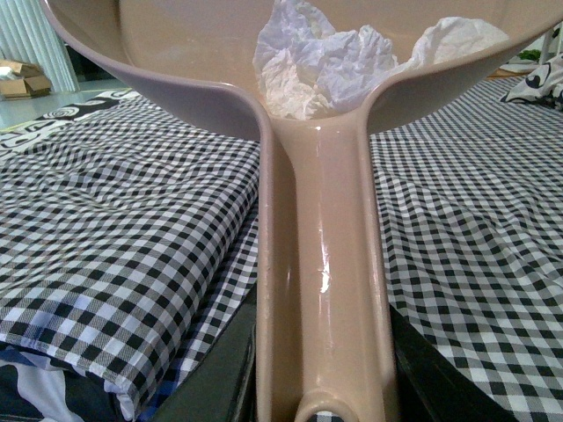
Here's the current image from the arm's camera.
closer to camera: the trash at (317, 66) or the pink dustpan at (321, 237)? The pink dustpan.
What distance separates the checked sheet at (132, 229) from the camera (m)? It's about 0.388 m away.
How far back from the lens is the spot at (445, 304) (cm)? I'd say 35.6 cm.
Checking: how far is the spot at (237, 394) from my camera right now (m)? Looks like 0.064 m.
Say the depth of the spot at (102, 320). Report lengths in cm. That's 27.4 cm.
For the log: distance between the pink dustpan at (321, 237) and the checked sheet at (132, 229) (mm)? About 341 mm, straight-line.
